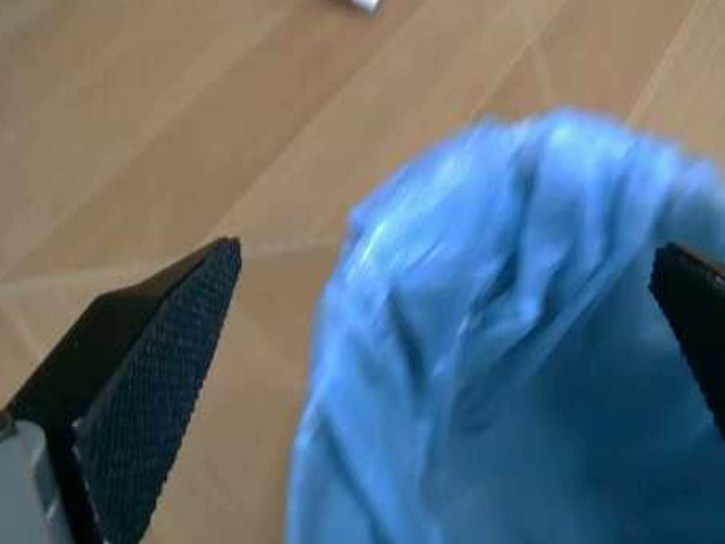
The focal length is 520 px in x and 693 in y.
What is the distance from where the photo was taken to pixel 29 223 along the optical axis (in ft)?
2.02

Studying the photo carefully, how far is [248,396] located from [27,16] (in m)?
0.62

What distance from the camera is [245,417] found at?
1.599 ft

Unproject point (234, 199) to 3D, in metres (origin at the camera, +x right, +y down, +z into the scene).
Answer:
(-0.146, -0.063, 0.605)

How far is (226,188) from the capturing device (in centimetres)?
61.3

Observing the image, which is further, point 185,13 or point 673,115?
point 185,13

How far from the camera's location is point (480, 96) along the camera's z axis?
0.65 metres

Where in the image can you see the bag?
(584,376)

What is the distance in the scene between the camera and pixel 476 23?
27.96 inches

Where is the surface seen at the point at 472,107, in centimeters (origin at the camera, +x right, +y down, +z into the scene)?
(14.1, -15.6, 63.7)

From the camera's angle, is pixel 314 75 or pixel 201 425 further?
pixel 314 75

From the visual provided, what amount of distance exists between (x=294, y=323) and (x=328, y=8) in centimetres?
39.6

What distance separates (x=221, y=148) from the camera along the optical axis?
64.1 centimetres

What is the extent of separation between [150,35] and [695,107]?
29.19 inches

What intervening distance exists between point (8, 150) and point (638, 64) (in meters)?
0.81

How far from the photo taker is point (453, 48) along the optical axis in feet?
2.26

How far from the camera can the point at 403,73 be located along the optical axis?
675 mm

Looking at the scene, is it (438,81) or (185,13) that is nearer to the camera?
(438,81)
